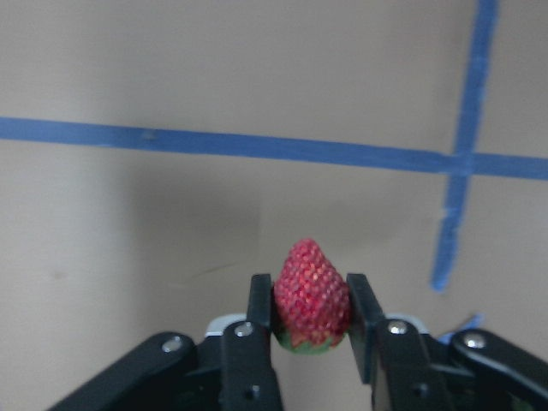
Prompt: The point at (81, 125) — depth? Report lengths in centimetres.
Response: About 16.5 cm.

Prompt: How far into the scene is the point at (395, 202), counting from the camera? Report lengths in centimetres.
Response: About 17.6 cm.

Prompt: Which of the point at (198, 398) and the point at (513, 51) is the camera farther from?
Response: The point at (513, 51).

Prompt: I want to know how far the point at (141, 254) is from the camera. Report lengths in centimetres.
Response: About 18.0 cm.

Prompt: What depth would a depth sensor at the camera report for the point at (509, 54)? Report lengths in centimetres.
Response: About 16.2 cm.

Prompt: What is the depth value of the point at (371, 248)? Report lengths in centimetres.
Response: About 18.1 cm.

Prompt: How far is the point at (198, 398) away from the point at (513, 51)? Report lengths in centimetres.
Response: About 17.1 cm.

